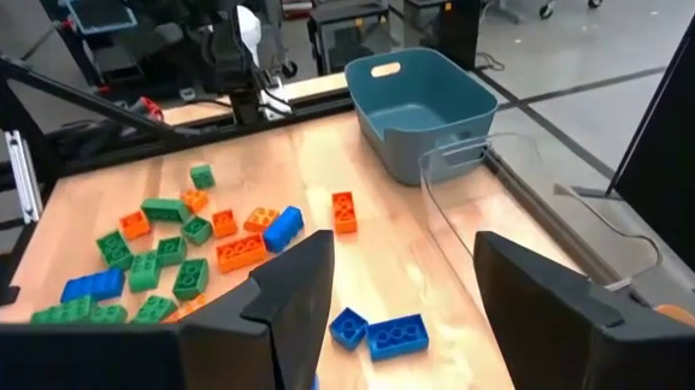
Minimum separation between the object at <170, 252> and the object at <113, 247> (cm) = 3.2
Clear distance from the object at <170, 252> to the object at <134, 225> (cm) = 5.4
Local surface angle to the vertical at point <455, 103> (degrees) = 8
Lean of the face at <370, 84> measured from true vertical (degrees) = 8
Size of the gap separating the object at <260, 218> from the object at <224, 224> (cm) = 0.9
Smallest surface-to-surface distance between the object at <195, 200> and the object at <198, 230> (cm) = 2.6
